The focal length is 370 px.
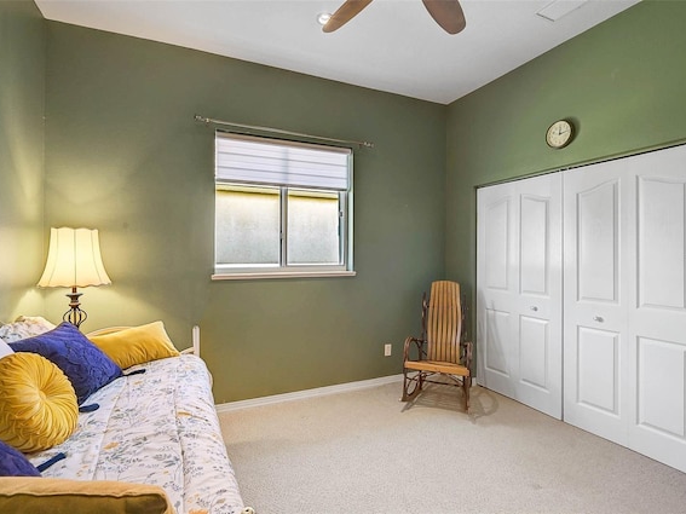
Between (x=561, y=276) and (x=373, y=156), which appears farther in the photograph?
(x=373, y=156)

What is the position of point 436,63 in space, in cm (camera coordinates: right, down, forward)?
(78, -163, 314)

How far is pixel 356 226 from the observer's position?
3.54 meters

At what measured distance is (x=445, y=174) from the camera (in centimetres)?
402

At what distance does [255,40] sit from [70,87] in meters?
1.35

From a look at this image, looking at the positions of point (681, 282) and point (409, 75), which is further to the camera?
point (409, 75)

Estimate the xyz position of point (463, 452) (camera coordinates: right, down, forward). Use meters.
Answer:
(0.78, 1.26, 2.40)

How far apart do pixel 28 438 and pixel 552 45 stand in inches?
152

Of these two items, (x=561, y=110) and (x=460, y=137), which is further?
(x=460, y=137)

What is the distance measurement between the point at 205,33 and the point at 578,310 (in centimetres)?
344

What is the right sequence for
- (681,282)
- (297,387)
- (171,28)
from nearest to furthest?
(681,282)
(171,28)
(297,387)

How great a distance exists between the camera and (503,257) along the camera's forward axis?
11.2 ft

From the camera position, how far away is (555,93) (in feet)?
9.61

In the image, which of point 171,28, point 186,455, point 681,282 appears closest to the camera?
point 186,455

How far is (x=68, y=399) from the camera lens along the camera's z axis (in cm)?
148

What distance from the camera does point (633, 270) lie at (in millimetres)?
2464

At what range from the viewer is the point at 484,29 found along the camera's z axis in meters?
2.66

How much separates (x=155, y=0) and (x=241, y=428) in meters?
2.95

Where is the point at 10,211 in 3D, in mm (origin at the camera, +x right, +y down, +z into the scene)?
(-1850, -256, 2060)

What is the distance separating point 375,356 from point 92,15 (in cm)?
349

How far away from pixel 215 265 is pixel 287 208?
80 centimetres

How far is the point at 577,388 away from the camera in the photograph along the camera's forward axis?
2.80m

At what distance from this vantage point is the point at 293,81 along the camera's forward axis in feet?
10.7
